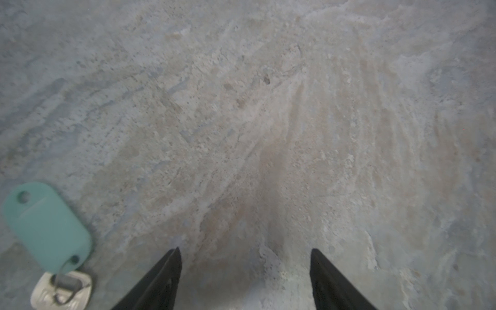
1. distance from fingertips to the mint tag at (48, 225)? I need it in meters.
0.103
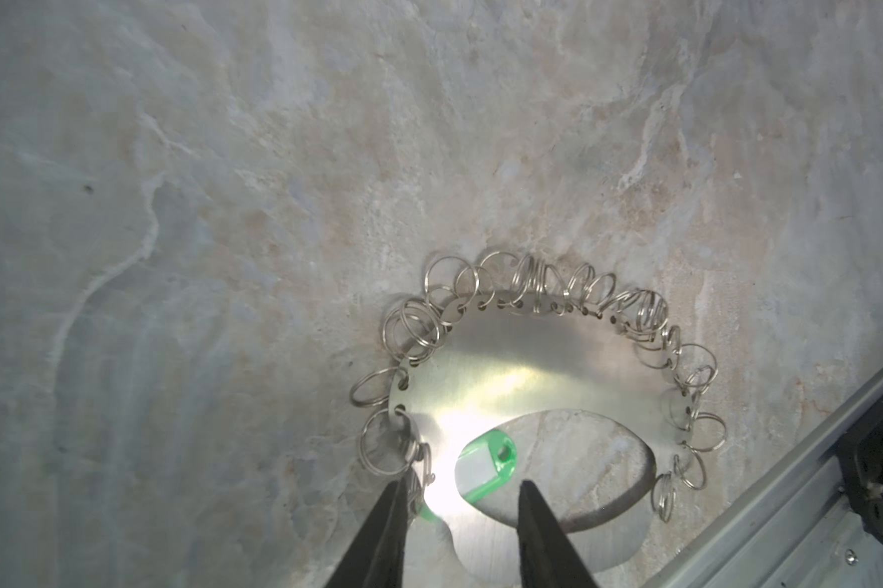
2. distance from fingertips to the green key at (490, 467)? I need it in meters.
0.058
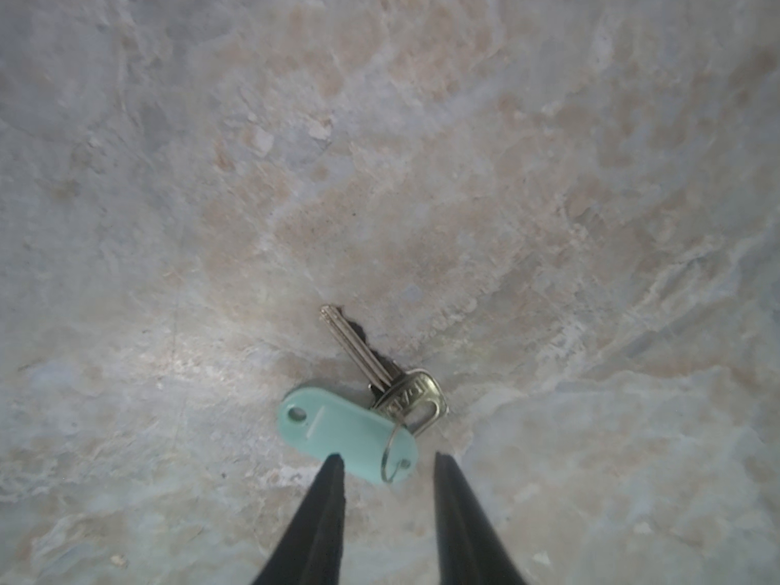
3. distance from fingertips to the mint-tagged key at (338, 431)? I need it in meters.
0.026
